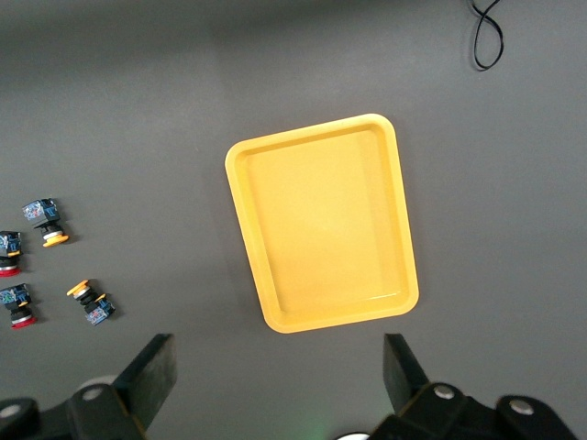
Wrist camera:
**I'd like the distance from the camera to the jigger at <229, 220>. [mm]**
jigger not visible

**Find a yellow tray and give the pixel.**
<320, 220>

